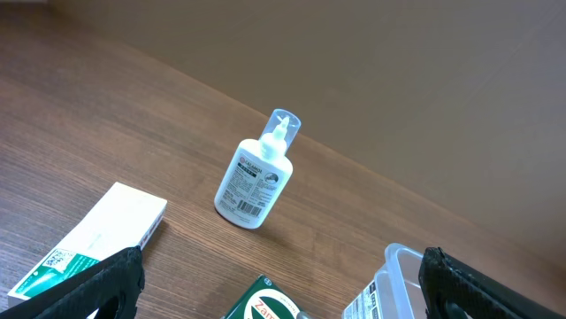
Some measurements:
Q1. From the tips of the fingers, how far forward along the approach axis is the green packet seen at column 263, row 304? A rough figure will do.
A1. 9 cm.

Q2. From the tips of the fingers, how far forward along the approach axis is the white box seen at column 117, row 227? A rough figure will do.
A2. 11 cm.

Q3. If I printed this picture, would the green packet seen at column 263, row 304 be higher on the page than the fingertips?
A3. No.

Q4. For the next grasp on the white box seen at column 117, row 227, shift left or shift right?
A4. Left.

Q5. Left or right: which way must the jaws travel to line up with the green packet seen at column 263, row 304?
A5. Left.

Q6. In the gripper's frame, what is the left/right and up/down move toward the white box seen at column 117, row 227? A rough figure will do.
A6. 14 cm to the left and 8 cm down.

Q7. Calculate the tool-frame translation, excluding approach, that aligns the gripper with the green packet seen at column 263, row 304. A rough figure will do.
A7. 2 cm to the left and 14 cm down.

